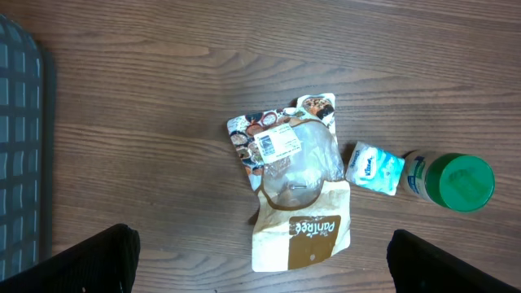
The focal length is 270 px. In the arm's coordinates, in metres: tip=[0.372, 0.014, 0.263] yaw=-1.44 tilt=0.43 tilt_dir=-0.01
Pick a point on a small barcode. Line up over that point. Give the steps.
Small barcode: at (269, 150)
Spot straight below the gripper: (248, 167)
Offset right in the picture ≈ 0.024 m
Offset up in the picture ≈ 0.022 m
Picture right, in the arm's axes = (cos(yaw), sin(yaw)) = (cos(-1.44), sin(-1.44)) = (0.130, -0.991)
Picture up, in the arm's axes = (-sin(yaw), cos(yaw)) = (0.991, 0.130)
Move = offset right · picture right + offset up · picture up = 0.024 · (0.130, -0.991) + 0.022 · (0.991, 0.130) = (0.025, -0.021) m
Goal = tip + move = (0.372, 0.014) + (0.025, -0.021) = (0.397, -0.007) m
Distance to move = √(0.025² + (-0.021)²) = 0.033 m
Lined up before the move (within 0.02 m)? 0.033 ≥ 0.02, so no
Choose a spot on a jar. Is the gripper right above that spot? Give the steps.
Jar: at (449, 178)
Spot straight below the gripper: (248, 167)
Offset right in the picture ≈ 0.224 m
Offset up in the picture ≈ -0.005 m
Picture right, in the arm's axes = (cos(yaw), sin(yaw)) = (cos(-1.44), sin(-1.44)) = (0.130, -0.991)
Picture up, in the arm's axes = (-sin(yaw), cos(yaw)) = (0.991, 0.130)
Move = offset right · picture right + offset up · picture up = 0.224 · (0.130, -0.991) + (-0.005) · (0.991, 0.130) = (0.024, -0.223) m
Goal = tip + move = (0.372, 0.014) + (0.024, -0.223) = (0.396, -0.209) m
Distance to move = √(0.024² + (-0.223)²) = 0.224 m
Lined up (within 0.02 m)? 0.224 ≥ 0.02, so no
